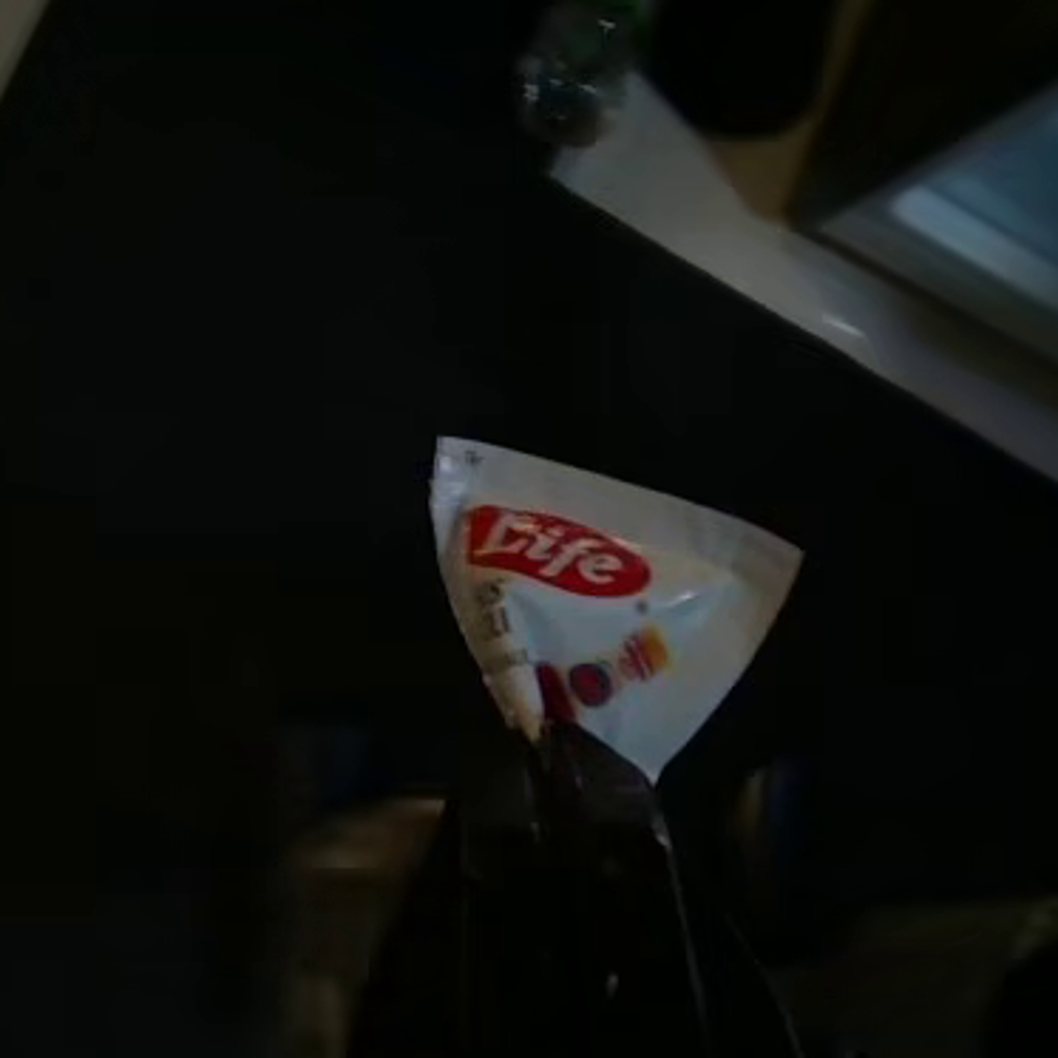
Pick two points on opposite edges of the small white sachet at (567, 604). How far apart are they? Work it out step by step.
Real size ~ 3.6 cm
Edge pixels: (438, 558), (748, 668)
Size in pixels = sqrt((748 - 438)**2 + (668 - 558)**2) = 329 px
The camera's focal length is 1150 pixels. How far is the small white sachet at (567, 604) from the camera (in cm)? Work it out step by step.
Distance = focal length * real size / size in pixels = 1150 * 3.6 / 329 = 12.6 cm
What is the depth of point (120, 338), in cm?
54.2
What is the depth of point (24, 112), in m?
0.529
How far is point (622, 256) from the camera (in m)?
0.590
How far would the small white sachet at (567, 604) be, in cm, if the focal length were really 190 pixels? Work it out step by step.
Distance = focal length * real size / size in pixels = 190 * 3.6 / 329 = 2.1 cm
